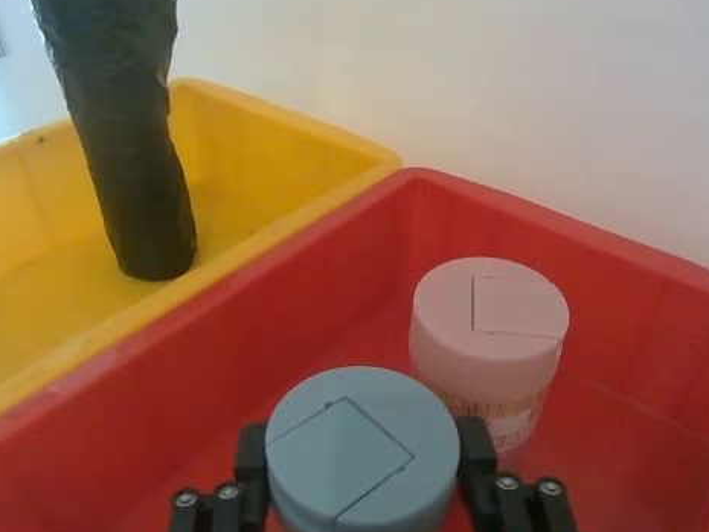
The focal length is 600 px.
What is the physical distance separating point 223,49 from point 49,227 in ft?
0.658

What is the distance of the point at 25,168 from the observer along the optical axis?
319 mm

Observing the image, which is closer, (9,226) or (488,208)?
(488,208)

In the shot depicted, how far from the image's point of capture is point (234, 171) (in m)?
0.382

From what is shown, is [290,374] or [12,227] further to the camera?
[12,227]

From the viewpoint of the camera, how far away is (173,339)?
0.669ft

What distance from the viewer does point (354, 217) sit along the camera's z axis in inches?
10.35

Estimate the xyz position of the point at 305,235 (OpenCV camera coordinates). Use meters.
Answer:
(-0.020, -0.012, 0.249)

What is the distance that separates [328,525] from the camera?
0.462 ft

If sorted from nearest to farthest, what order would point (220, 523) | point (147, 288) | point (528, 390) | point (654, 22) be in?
point (220, 523) < point (528, 390) < point (654, 22) < point (147, 288)

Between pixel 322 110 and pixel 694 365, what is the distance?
11.16 inches

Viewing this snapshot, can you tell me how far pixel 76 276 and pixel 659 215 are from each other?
1.014ft

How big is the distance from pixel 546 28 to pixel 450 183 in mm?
91

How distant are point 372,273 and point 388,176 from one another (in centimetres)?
4.7

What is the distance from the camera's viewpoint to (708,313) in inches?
8.89

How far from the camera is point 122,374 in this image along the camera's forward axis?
7.54 inches

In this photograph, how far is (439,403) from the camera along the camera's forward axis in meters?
0.162

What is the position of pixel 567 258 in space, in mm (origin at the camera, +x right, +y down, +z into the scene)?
(89, -3, 255)

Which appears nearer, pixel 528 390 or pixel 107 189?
pixel 528 390

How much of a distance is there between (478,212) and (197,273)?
127 millimetres

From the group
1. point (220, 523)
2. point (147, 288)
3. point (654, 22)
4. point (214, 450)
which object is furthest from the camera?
point (147, 288)

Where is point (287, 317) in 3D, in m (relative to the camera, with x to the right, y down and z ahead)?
(-0.028, 0.022, 0.251)

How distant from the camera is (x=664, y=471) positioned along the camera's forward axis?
0.776 feet
